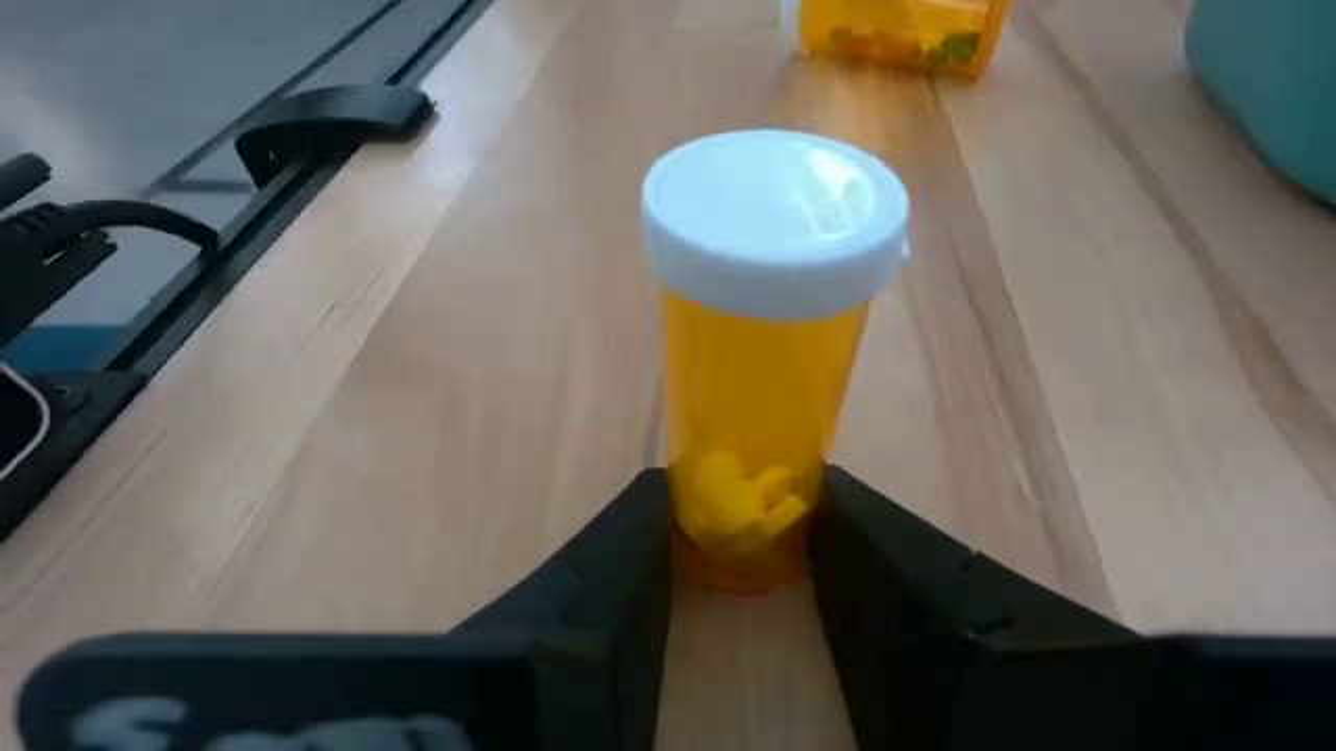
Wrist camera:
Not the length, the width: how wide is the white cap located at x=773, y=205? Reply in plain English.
It measures about 2.4 cm.
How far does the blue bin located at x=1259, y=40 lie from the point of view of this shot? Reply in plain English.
Maybe 16.7 cm.
